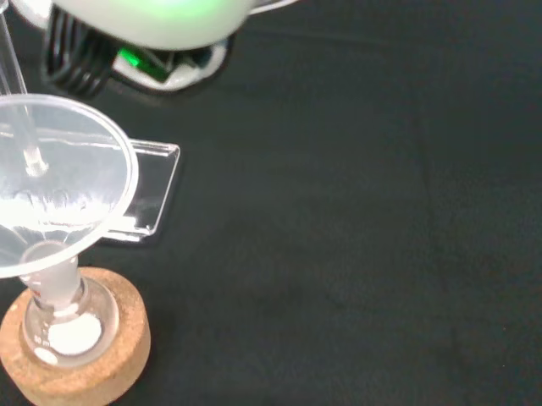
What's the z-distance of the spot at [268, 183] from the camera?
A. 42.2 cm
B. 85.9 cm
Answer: A
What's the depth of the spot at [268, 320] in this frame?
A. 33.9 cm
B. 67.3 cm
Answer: A
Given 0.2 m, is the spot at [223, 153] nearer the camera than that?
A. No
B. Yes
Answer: A
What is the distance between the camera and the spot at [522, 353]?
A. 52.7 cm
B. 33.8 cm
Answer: B
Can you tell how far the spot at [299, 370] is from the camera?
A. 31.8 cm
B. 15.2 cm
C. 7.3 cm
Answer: A
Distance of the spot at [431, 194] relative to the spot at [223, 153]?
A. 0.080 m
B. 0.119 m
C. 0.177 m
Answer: C
